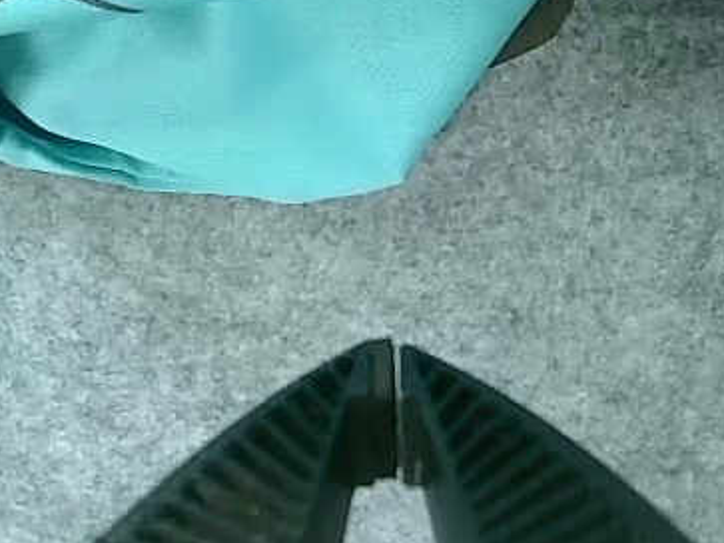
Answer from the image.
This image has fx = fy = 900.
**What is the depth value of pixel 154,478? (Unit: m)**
0.277 m.

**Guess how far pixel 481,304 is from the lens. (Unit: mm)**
236 mm.

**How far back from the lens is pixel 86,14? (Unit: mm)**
171 mm.

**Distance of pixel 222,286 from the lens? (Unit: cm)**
25.1 cm.

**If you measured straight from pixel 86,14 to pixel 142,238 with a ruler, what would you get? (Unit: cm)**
9.0 cm.

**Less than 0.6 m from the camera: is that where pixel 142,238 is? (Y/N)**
Y.

